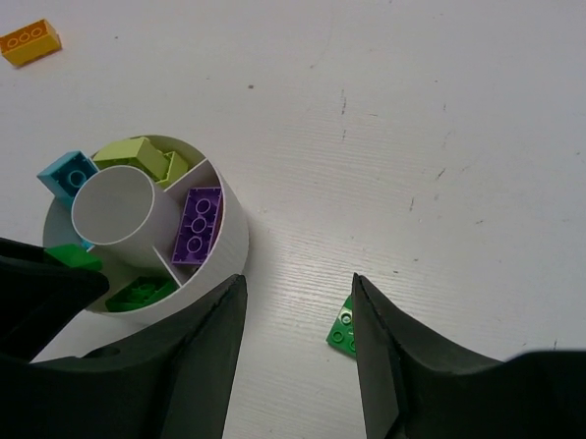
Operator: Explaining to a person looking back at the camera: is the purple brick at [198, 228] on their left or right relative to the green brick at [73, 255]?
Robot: Left
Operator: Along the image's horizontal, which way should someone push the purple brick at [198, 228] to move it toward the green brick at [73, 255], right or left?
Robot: Left
